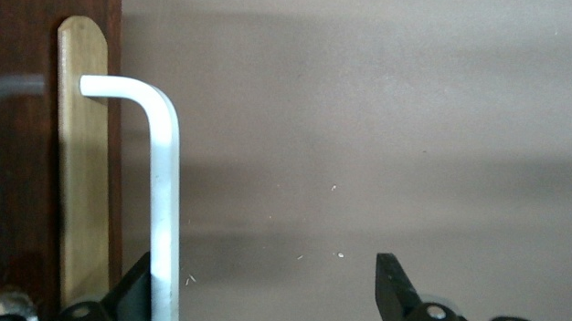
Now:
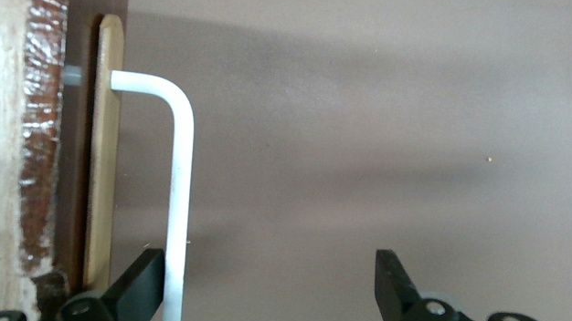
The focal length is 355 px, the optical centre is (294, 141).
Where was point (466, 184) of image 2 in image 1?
out of view
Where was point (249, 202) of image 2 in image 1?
[406, 211]
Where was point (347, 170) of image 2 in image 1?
[520, 174]
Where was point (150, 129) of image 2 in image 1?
[301, 134]
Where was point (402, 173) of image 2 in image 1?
out of view
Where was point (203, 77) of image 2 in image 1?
[353, 77]
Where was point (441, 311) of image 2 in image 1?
on the gripper
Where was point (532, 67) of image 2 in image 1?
out of view
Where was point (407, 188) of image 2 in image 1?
out of view
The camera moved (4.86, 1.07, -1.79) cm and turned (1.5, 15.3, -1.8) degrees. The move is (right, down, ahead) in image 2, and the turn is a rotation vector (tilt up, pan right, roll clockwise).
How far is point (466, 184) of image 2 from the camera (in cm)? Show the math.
In image 1: out of view, so can't triangulate
Estimated depth ~ 36.8 cm
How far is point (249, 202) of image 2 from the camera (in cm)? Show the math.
In image 1: (406, 211)
Lens distortion: small
Without the rotation = (406, 211) rotated by (-1.5, -15.3, 1.8) degrees = (306, 219)
Parallax in x = 306 - 249 = 57 px
Pixels from centre = 306 - 294 = 12 px
Depth = (focal length * move right - pixels from centre * move ahead) / parallax = (355 * 4.86 - 12 * (-1.79)) / 57 = (1725.3 - (-21.48)) / 57 = 1746.78 / 57 = 30.6 cm
